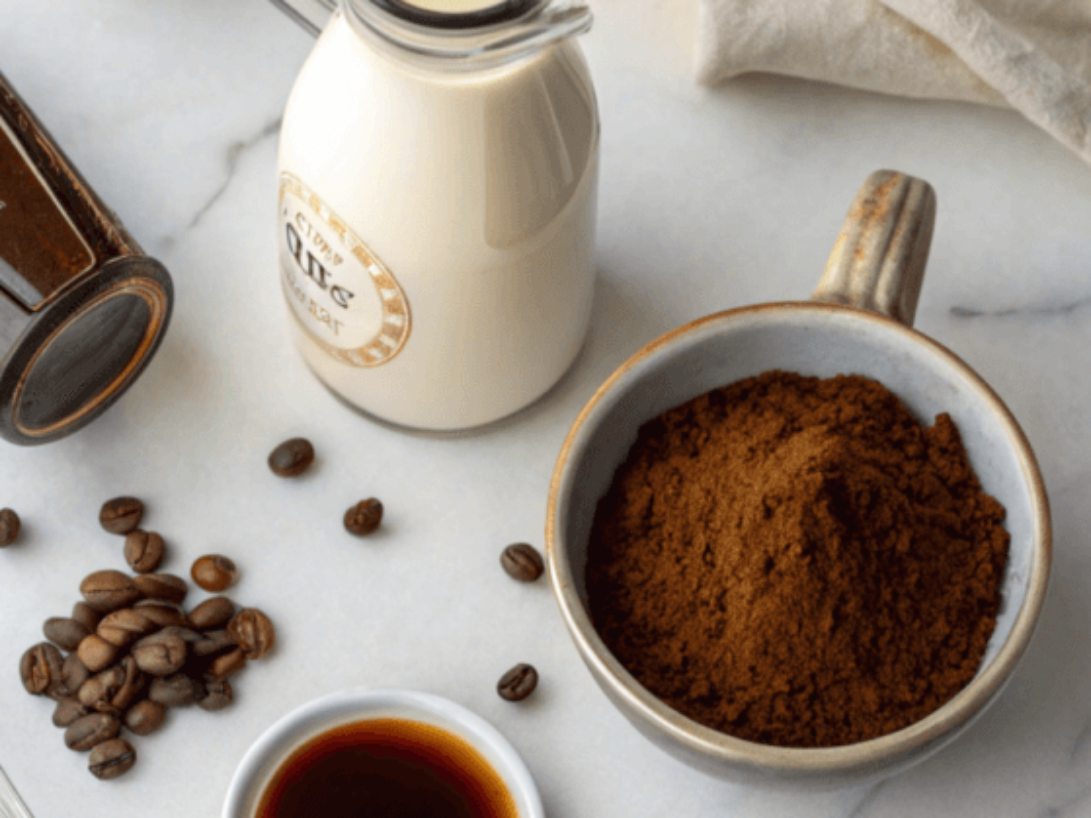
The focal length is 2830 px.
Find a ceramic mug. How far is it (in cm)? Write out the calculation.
Position in the image: (810, 348)
Edges: (727, 779), (894, 172)
Apparent size = sqrt((894 - 727)**2 + (779 - 172)**2) = 630 px
True size ~ 14.1 cm
Depth = focal length * true size / apparent size = 2830 * 14.1 / 630 = 63.3 cm
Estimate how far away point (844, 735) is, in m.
0.611
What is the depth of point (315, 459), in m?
0.696
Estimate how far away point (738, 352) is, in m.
0.641
